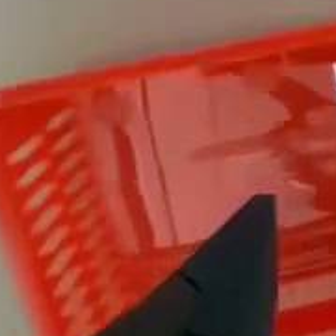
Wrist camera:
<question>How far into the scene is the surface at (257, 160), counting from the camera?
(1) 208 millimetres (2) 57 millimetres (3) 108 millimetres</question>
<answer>1</answer>
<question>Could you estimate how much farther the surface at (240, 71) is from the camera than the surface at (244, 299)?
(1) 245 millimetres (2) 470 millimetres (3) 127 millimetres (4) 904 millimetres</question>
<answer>3</answer>
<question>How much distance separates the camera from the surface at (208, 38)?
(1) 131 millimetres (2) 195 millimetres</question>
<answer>2</answer>
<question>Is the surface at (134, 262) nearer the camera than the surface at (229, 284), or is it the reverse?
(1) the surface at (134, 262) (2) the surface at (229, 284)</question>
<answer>2</answer>
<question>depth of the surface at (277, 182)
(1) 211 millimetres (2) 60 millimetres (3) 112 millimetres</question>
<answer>1</answer>
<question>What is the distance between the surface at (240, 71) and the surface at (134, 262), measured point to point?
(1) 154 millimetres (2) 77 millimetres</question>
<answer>2</answer>
